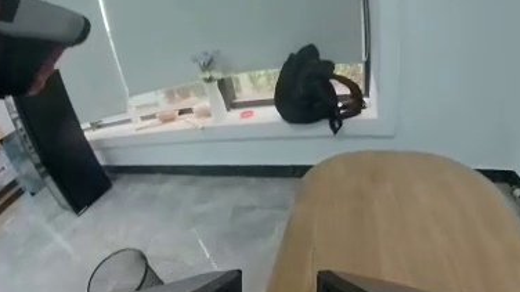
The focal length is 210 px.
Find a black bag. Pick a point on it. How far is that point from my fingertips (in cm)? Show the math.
Where the fingertips would meet: pixel (263, 265), depth: about 10.7 cm
Black bag: pixel (306, 97), depth: about 93.6 cm
Forward = object depth - fingertip depth = 93.6 - 10.7 = 82.9 cm
Right of the fingertips: about 14.7 cm
Down from the fingertips: about -37.5 cm
Distance = sqrt(forward^2 + right^2 + down^2) = sqrt(82.9^2 + 14.7^2 + (-37.5)^2) = 92.2 cm
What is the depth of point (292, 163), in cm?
125.5
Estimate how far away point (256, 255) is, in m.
0.869
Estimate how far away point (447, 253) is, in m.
0.280
